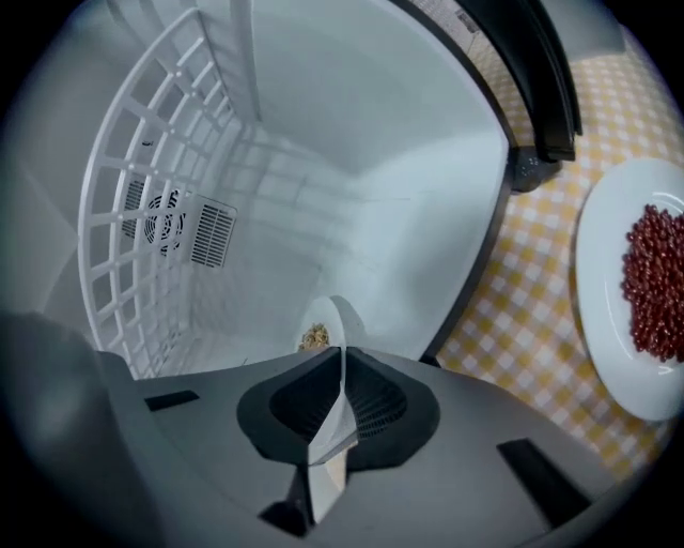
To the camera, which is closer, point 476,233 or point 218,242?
point 476,233

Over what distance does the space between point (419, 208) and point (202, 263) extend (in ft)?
0.971

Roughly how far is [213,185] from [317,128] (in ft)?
0.538

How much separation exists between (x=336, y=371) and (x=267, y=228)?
0.209 metres

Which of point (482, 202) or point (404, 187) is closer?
point (482, 202)

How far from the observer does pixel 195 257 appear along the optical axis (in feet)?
0.649

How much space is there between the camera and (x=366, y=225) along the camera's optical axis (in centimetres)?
17.9

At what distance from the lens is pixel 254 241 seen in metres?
0.222

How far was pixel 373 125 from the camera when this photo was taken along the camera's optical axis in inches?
4.42

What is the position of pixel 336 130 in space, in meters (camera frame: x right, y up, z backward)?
(-0.008, 0.145, -0.137)

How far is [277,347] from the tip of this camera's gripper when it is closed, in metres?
0.238

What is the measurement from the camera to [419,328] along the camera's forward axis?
92mm

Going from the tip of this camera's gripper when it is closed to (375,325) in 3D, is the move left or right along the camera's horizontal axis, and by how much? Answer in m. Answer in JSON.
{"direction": "right", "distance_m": 0.032}

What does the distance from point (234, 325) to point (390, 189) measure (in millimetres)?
321

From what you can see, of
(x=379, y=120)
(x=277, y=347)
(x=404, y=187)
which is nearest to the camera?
(x=379, y=120)

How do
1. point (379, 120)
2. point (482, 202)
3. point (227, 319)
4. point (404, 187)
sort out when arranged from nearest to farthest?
point (482, 202), point (379, 120), point (404, 187), point (227, 319)

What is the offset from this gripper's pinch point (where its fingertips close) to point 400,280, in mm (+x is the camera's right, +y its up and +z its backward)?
(49, 45, -9)

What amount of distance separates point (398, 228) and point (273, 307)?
23.7 centimetres

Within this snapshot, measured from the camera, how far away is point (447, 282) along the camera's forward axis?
8.5 centimetres

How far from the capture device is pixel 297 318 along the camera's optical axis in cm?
28.2

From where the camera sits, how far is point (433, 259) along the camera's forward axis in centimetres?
9.6

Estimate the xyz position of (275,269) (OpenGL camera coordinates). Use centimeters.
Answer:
(-10.8, 0.1, -24.5)

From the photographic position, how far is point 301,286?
10.47 inches

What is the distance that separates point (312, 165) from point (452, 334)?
10.48 inches

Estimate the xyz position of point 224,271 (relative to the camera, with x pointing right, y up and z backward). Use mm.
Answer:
(-186, -2, -221)

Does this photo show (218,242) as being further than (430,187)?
Yes

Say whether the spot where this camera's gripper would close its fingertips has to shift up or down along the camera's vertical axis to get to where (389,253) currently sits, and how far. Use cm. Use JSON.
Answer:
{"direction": "up", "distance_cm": 6.7}
